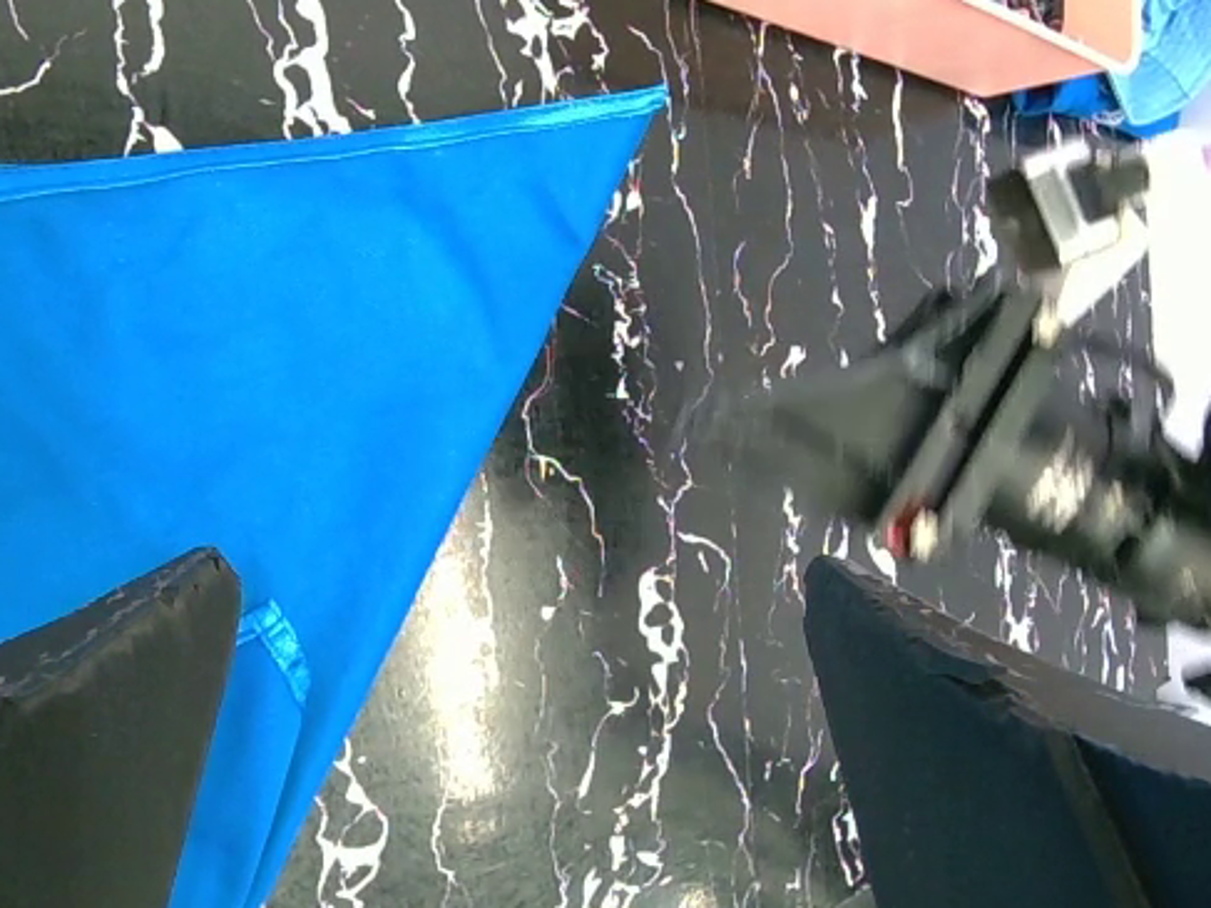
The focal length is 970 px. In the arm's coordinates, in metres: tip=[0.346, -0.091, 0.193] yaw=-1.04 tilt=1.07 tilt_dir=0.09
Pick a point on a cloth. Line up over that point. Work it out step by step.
Cloth: at (41, 381)
Going straight down, the gripper lands at: (160, 530)
Offset right in the image ≈ -0.035 m
Offset up in the image ≈ 0.041 m
Image right, in the arm's axes = (cos(yaw), sin(yaw)) = (cos(-1.04), sin(-1.04)) = (0.506, -0.862)
Image up, in the arm's axes = (-sin(yaw), cos(yaw)) = (0.862, 0.506)
Move = offset right × image right + offset up × image up = -0.035 × (0.506, -0.862) + 0.041 × (0.862, 0.506) = (0.018, 0.051) m
New position = tip + move = (0.346, -0.091) + (0.018, 0.051) = (0.364, -0.040) m
Distance to move = √(0.018² + 0.051²) = 0.054 m
Already lined up (within 0.02 m)? 0.054 ≥ 0.02, so no
